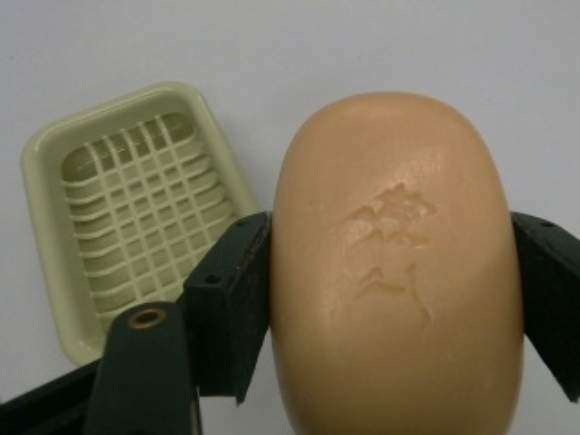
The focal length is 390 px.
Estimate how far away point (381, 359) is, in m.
0.068
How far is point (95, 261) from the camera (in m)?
0.167
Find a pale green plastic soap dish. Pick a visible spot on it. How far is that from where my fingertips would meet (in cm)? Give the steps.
Where the fingertips would meet: at (381, 243), depth: about 11.4 cm
Pale green plastic soap dish: at (138, 191), depth: about 18.3 cm
Ahead = object depth - fingertip depth = 18.3 - 11.4 = 6.9 cm
Right of the fingertips: about -10.8 cm
Down from the fingertips: about -2.0 cm
Total distance = sqrt(ahead^2 + right^2 + down^2) = sqrt(6.9^2 + (-10.8)^2 + (-2.0)^2) = 13.0 cm
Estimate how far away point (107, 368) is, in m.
0.054
